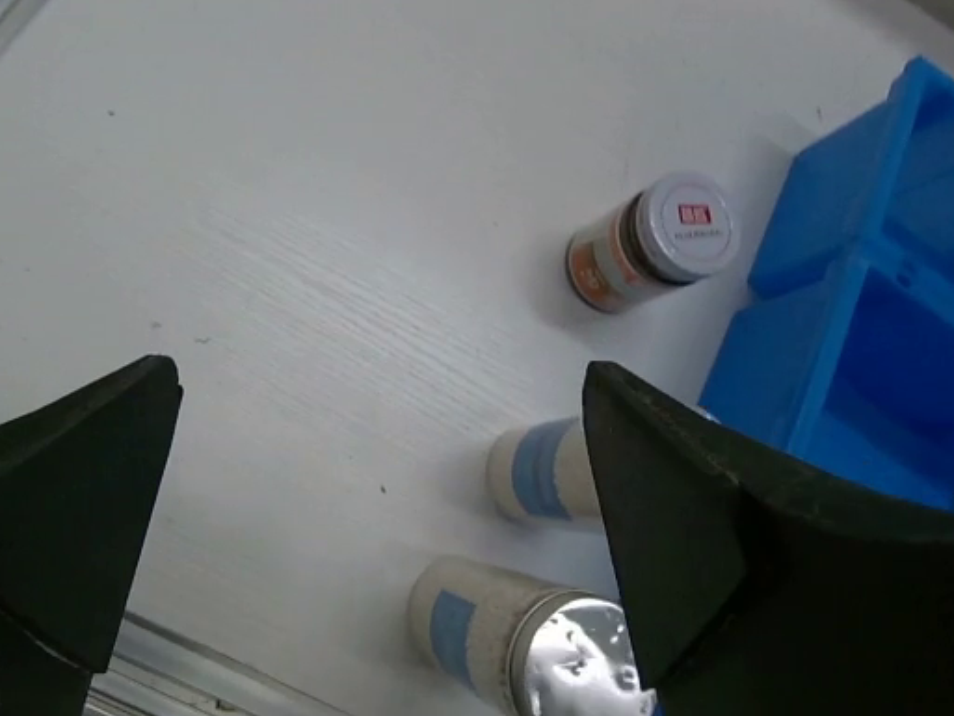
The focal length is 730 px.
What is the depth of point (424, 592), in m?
0.385
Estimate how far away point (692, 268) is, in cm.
39.1
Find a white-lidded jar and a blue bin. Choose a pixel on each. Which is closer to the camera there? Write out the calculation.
White-lidded jar: at (670, 238), depth ≈ 39.2 cm
Blue bin: at (865, 365), depth ≈ 48.4 cm
Depths: 39.2 < 48.4
Closer: white-lidded jar
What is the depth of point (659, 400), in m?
0.117
